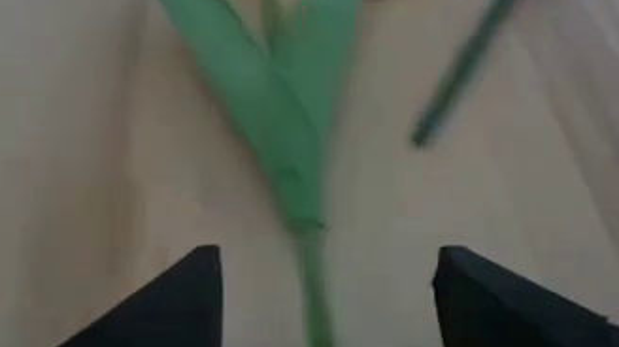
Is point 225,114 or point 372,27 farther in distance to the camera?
point 372,27

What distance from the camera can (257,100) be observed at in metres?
0.161

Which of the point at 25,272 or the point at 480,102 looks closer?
the point at 25,272

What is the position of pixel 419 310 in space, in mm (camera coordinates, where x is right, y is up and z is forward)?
(23, -29, 132)

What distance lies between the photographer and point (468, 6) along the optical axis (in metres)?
0.198

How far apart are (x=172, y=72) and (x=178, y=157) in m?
0.032

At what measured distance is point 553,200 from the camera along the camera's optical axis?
0.151 meters

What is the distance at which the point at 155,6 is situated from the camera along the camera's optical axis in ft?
0.646

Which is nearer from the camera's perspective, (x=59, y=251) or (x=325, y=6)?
(x=59, y=251)

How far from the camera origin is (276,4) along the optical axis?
0.637ft

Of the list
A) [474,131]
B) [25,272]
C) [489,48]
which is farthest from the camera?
[489,48]

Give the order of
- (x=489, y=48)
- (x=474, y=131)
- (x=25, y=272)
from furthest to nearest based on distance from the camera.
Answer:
(x=489, y=48) → (x=474, y=131) → (x=25, y=272)

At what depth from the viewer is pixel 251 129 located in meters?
0.157

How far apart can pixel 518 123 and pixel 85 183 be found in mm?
114

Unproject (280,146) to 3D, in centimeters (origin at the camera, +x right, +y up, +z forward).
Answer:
(-0.8, 0.7, 15.5)

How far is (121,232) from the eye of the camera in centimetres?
14.3

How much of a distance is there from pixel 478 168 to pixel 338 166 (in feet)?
0.115

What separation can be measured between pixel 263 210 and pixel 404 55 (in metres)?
0.068

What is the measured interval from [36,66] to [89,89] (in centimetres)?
2.0

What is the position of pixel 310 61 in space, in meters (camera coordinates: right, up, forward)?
(0.000, 0.032, 0.175)

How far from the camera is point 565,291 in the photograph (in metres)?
0.136

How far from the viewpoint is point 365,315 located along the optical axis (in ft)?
0.430

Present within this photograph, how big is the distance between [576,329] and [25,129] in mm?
143
